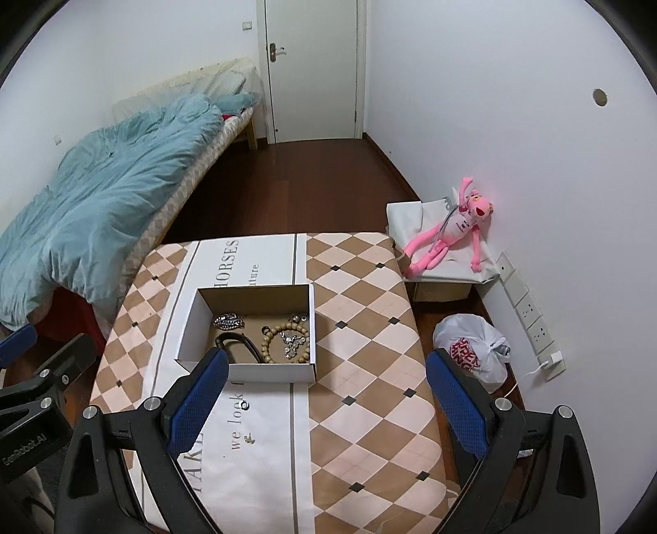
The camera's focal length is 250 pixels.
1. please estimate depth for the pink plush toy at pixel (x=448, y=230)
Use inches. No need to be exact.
Around 32 in.
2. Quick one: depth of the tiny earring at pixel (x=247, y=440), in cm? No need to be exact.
Around 27 cm.
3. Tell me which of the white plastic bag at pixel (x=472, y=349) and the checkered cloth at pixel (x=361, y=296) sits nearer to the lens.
The checkered cloth.
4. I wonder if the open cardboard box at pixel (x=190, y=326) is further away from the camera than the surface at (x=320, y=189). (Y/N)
N.
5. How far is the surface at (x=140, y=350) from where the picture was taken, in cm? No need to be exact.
Around 34 cm.
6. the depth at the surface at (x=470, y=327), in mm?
Around 712 mm.
